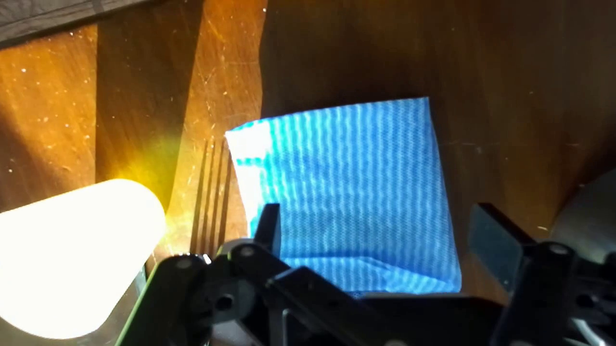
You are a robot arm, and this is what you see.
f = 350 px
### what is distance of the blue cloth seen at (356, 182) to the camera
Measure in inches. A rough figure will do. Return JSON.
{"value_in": 9}

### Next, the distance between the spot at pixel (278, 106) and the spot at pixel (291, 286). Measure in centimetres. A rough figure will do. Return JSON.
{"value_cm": 17}

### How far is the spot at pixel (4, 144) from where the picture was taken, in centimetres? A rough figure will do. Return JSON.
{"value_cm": 26}

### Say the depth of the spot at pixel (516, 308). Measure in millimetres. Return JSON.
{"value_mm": 82}

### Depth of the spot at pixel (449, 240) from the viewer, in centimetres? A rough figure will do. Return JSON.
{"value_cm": 24}

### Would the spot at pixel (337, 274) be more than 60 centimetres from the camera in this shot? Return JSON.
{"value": false}

